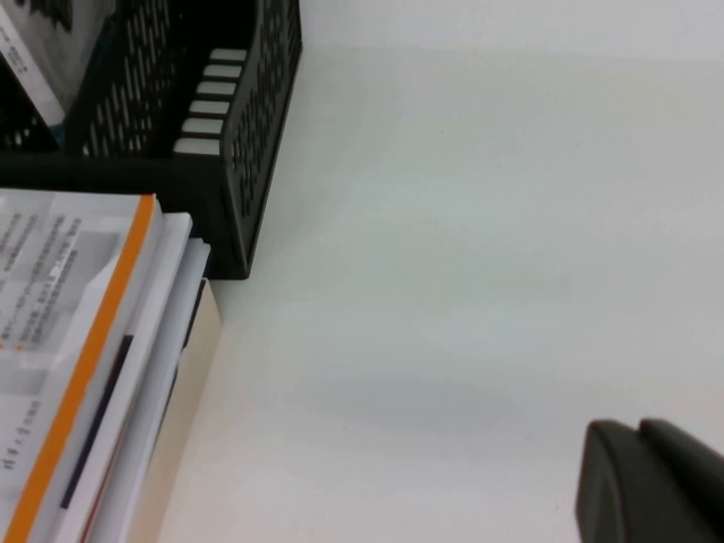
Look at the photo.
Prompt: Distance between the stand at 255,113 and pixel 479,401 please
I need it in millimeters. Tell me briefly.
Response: Close to 219 millimetres.

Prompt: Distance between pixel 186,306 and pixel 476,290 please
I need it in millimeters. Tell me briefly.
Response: Close to 174 millimetres.

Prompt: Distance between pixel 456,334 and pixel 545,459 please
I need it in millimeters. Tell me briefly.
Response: Close to 86 millimetres.

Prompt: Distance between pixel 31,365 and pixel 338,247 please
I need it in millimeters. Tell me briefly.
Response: Close to 203 millimetres.

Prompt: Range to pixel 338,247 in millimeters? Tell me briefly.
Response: I'd say 444 millimetres.

